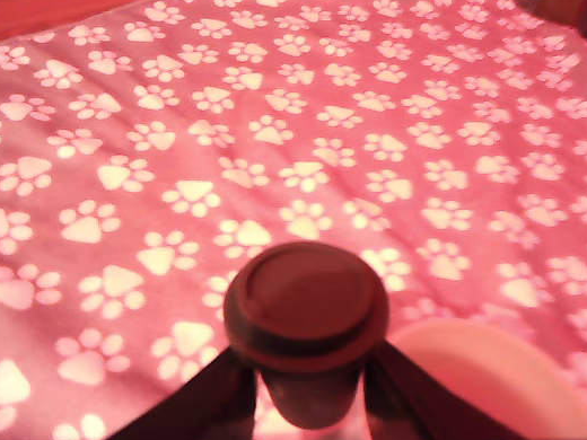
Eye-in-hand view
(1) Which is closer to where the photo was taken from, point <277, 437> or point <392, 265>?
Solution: point <277, 437>
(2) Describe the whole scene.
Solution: A gripper holds a dark, round-topped object that narrows towards the bottom. Below it is a pink cloth covered in pale paw prints. Part of a pale, rounded object is visible at the lower right.
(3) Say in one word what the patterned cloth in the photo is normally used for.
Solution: Covering
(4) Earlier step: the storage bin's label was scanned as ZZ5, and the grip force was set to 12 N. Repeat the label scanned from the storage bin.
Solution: ZZ5
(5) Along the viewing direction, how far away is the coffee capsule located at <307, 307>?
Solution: around 0.099 m
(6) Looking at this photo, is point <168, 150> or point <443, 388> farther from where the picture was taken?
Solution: point <168, 150>
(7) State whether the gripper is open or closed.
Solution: Closed around an object
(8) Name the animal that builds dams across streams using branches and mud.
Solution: The beaver
